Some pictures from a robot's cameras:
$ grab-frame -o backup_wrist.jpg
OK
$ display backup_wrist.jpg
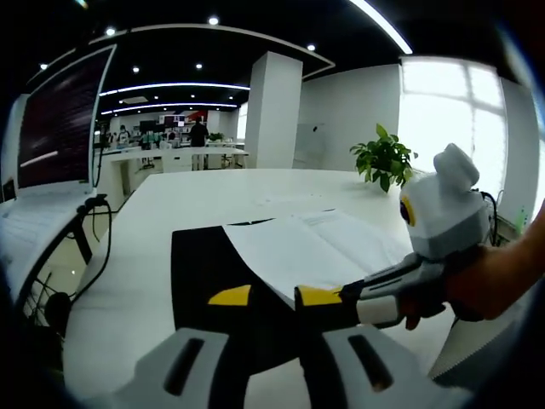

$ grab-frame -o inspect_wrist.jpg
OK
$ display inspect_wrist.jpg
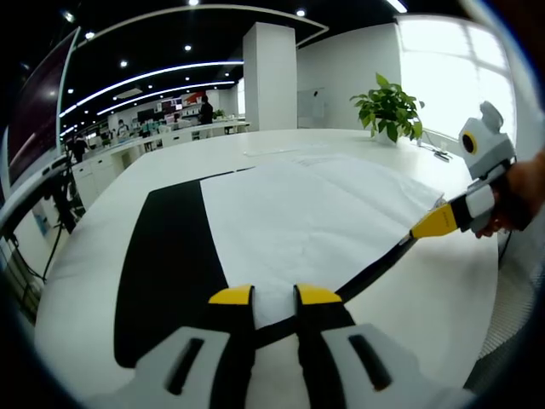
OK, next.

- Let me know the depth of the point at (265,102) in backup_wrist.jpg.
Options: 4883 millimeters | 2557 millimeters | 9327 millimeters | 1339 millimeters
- 2557 millimeters
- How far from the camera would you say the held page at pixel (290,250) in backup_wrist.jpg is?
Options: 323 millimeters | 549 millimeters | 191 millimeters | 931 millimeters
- 323 millimeters
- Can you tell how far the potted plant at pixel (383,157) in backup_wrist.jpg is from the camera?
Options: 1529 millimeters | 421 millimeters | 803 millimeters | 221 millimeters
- 803 millimeters
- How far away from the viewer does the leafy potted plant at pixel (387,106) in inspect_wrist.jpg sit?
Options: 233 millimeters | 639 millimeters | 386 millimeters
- 639 millimeters
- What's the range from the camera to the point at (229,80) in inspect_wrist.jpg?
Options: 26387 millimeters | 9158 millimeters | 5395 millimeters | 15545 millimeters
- 5395 millimeters
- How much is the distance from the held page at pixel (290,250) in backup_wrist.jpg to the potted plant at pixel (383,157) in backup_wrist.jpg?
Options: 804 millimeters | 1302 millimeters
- 804 millimeters
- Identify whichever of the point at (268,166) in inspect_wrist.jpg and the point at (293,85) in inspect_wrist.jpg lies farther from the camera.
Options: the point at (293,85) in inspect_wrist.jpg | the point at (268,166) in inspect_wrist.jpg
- the point at (293,85) in inspect_wrist.jpg
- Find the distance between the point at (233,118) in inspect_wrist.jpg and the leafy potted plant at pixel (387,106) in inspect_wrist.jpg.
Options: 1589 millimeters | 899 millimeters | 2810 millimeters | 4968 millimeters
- 4968 millimeters
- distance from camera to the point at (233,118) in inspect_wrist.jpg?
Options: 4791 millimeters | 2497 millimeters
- 4791 millimeters
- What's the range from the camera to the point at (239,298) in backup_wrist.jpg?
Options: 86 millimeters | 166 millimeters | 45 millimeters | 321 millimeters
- 86 millimeters
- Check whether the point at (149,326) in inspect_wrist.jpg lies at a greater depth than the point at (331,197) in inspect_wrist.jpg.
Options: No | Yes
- No
